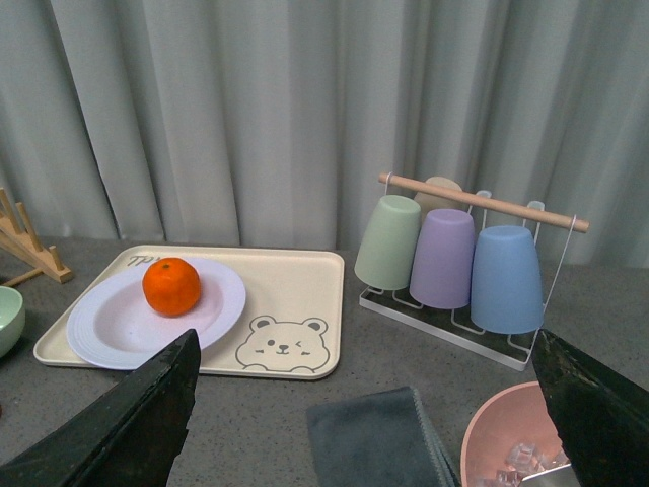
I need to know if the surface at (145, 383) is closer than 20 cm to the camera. Yes
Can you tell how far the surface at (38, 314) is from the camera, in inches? I'd say 22.3 in.
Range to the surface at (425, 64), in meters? The camera is 0.612 m from the surface at (425, 64).
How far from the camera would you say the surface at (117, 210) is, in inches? 27.9 in or so.
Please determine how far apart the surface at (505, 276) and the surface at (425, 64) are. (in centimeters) Close to 36.1 cm.
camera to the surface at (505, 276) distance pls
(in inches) The camera is 17.0 in from the surface at (505, 276).
